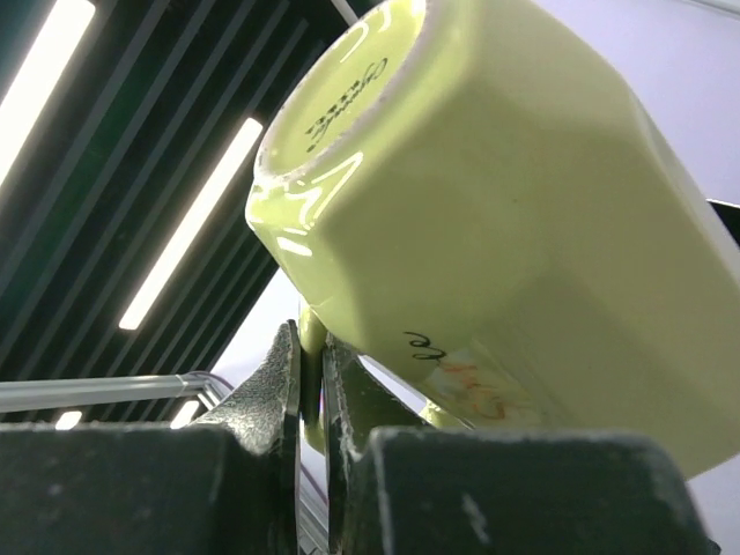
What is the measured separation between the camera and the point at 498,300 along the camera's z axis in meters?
0.097

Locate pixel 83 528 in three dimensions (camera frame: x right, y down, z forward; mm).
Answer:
(-18, 16, 29)

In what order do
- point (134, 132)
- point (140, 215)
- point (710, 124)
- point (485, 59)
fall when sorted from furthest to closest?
point (140, 215), point (134, 132), point (710, 124), point (485, 59)

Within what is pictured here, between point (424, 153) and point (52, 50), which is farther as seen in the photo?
point (52, 50)

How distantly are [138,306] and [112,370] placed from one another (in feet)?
1.553

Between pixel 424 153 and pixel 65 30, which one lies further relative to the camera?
pixel 65 30

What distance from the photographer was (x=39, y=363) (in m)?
2.519

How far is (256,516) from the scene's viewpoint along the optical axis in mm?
45

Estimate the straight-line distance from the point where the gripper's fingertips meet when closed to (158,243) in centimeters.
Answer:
279.9

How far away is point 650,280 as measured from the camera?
10.2 cm

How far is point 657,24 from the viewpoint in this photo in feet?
2.556

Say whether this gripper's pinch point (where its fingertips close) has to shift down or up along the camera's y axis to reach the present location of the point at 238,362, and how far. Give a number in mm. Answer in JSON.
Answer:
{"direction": "down", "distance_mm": 162}

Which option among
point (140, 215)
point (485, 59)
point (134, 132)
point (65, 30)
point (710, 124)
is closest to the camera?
point (485, 59)

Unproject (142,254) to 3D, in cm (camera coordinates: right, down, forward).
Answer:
(-126.8, -12.6, 267.3)

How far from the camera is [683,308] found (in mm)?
106

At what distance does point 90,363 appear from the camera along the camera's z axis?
2.707m

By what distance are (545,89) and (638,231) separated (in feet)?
0.107

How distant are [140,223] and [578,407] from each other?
2766 mm

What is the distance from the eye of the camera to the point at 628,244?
99mm

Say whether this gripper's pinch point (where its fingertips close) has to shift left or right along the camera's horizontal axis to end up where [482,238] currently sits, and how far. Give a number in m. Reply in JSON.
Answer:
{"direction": "right", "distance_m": 0.036}

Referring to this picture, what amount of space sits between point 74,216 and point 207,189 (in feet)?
2.374

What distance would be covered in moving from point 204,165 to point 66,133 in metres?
0.759

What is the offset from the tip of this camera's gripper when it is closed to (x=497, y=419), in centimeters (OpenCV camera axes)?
(4.5, 1.5, -3.2)

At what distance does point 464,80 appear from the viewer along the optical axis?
0.082 m

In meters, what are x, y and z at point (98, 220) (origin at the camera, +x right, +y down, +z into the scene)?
(-1.378, -0.291, 2.410)

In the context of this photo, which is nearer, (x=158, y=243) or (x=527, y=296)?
(x=527, y=296)

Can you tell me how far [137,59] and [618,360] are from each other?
250.0cm
